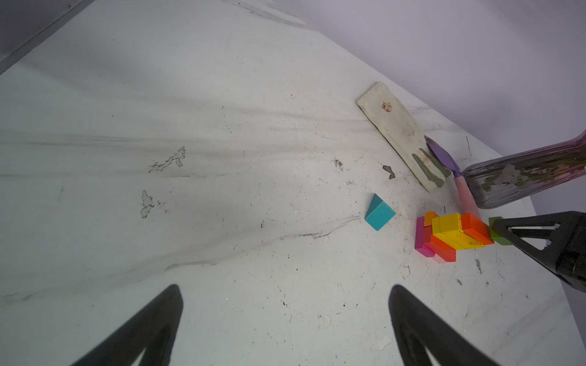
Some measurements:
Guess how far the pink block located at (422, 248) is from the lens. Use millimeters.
348 millimeters.
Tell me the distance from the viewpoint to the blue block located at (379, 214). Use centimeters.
33.2 centimeters.
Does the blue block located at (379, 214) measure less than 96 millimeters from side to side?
Yes.
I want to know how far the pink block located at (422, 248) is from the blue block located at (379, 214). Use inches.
3.9 inches.
